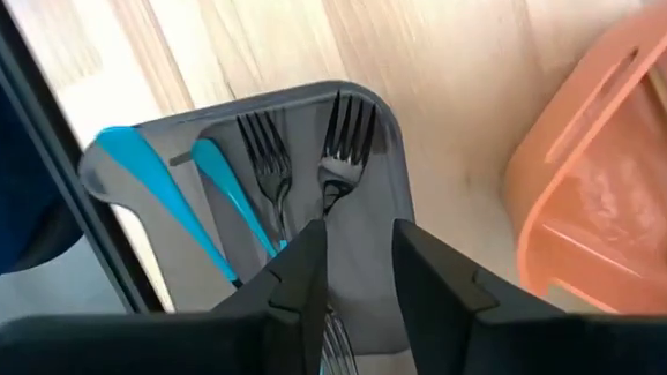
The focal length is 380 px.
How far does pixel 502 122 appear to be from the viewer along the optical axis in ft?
0.675

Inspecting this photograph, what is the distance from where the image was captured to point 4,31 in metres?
0.235

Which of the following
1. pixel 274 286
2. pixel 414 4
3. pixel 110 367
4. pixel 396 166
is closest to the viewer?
pixel 110 367

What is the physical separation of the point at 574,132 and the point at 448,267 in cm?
10.0

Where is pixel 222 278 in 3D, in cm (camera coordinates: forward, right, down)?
(26.8, -8.0, 6.5)

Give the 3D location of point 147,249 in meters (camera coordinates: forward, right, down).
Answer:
(0.276, -0.138, 0.046)

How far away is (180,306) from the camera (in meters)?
0.286

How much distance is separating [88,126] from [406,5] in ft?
0.723

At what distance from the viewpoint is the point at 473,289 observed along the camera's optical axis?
69 mm

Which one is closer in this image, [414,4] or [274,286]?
[274,286]

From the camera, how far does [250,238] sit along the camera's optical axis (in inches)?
9.92

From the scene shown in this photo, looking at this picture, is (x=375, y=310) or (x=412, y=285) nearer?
(x=412, y=285)

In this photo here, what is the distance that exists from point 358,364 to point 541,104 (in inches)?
8.01

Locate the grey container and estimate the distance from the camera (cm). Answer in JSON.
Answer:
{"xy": [384, 170], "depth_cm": 22.4}

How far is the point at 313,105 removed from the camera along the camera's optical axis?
219mm

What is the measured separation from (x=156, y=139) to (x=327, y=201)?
0.120 m

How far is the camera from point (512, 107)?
0.202 m

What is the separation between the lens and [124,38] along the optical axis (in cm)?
22.7
